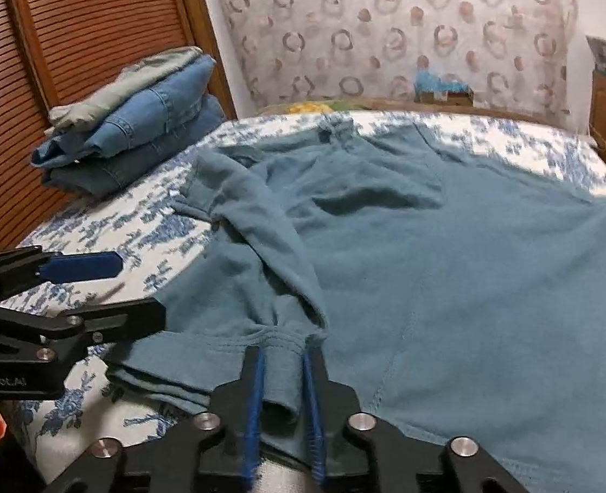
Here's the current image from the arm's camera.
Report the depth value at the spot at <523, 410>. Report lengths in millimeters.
106 millimeters
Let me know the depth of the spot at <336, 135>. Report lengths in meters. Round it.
0.35 meters
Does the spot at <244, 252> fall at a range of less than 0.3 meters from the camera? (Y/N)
Y
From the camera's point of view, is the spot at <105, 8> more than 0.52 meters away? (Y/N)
Y
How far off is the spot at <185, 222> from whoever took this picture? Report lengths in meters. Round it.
0.29 meters
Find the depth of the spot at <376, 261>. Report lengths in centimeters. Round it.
19 centimeters
